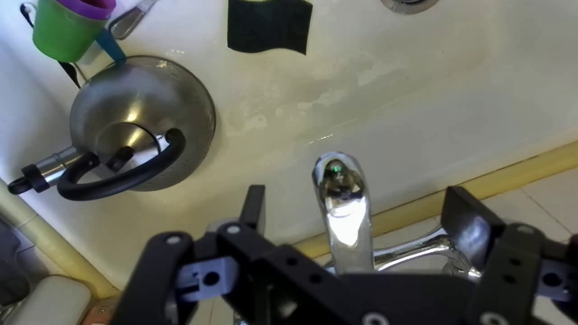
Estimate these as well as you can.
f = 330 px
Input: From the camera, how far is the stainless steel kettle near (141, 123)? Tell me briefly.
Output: 40.9 cm, roughly.
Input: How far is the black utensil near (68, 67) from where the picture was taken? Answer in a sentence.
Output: I'd say 48.4 cm.
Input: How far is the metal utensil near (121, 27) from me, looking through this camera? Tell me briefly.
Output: 46.9 cm.
